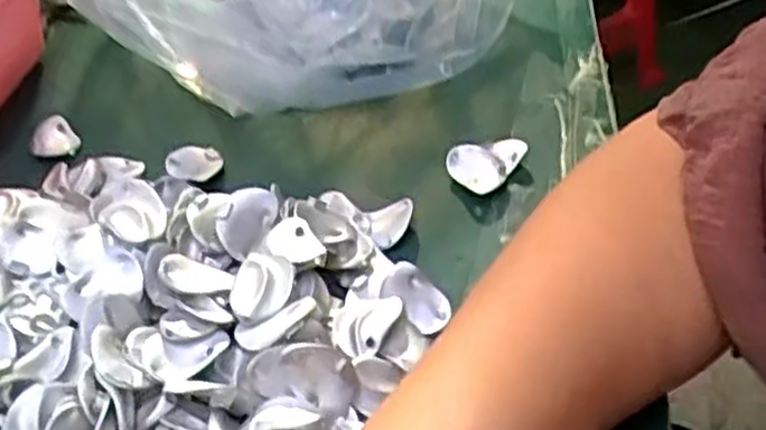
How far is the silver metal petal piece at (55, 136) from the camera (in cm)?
49.3
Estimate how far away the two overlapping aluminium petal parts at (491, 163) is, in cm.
43.9
